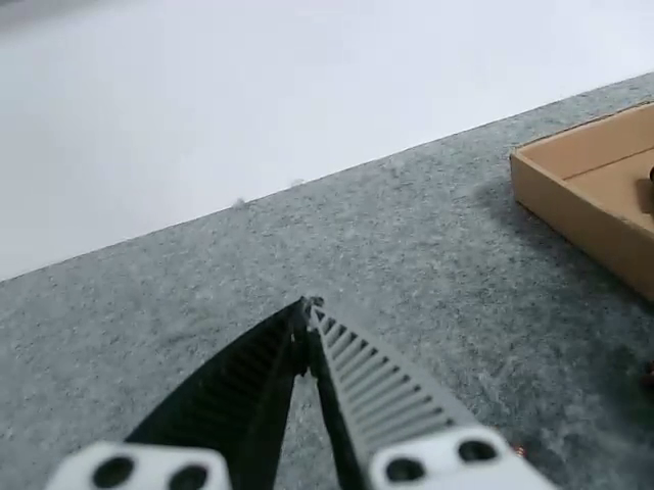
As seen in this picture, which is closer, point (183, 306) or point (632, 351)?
point (632, 351)

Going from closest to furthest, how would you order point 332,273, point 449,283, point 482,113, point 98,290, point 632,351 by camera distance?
point 632,351 < point 449,283 < point 332,273 < point 98,290 < point 482,113

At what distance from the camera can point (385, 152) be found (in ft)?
1.565

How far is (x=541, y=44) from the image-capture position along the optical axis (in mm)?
444

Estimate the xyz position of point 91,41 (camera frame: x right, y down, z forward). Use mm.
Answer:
(-193, -167, 377)

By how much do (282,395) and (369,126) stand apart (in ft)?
1.272

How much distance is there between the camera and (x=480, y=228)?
343 mm

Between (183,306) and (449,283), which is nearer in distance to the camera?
(449,283)

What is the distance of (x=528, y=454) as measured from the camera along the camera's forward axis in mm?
204

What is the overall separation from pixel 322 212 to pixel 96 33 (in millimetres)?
236

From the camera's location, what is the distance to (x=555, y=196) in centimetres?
30.0

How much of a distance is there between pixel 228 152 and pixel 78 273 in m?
0.183

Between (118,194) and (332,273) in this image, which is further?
(118,194)

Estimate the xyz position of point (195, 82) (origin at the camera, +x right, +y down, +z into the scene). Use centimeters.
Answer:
(-11.7, -14.5, 40.9)

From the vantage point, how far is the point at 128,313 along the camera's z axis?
1.199ft

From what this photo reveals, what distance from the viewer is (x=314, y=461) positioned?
0.744 ft

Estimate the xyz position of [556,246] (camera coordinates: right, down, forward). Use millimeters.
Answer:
(152, 0, 306)

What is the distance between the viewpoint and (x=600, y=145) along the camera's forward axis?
1.155 feet

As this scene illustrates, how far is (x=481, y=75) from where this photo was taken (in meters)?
0.451

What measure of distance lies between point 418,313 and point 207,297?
16.5 cm

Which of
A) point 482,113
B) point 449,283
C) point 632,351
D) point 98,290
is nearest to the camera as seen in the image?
point 632,351

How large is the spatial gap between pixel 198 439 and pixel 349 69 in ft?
1.306

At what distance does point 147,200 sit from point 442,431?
435mm
